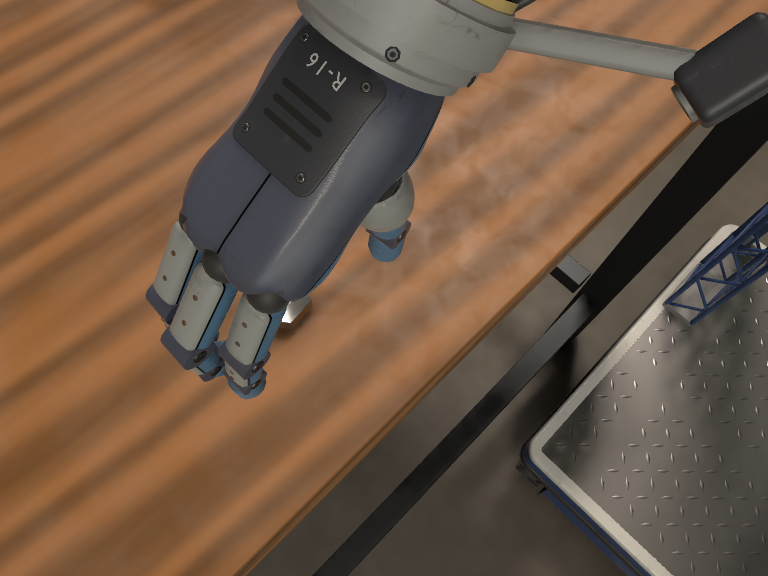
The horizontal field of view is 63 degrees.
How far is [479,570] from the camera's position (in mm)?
1076

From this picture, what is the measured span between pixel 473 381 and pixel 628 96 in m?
0.780

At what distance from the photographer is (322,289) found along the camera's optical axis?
1.399 ft

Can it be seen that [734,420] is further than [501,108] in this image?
Yes

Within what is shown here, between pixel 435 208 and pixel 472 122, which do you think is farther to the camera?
pixel 472 122

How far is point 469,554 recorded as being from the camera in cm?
108.6

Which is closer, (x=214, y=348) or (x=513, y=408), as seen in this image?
(x=214, y=348)

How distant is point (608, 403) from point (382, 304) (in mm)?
726

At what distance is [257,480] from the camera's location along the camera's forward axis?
0.373 m

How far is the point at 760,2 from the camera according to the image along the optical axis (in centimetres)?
56.6

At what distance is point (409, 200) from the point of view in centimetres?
20.6

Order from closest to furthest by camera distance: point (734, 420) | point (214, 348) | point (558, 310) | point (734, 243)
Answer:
point (214, 348)
point (734, 243)
point (734, 420)
point (558, 310)

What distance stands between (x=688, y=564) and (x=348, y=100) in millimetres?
1000

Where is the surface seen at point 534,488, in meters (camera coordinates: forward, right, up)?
(1.138, 0.273, -0.364)

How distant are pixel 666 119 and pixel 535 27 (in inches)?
15.10

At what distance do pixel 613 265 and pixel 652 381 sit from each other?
23.1 cm

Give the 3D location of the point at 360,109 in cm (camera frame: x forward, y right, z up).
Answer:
(17.2, -0.6, 4.9)

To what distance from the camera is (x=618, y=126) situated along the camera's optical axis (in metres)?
0.499

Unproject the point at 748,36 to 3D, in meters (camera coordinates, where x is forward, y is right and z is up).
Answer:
(0.158, 0.092, 0.063)

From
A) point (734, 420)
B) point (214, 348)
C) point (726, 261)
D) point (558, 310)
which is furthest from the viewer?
point (558, 310)

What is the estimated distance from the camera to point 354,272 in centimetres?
43.3

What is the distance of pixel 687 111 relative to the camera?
16.9cm

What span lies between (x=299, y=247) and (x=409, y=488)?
79.9 centimetres
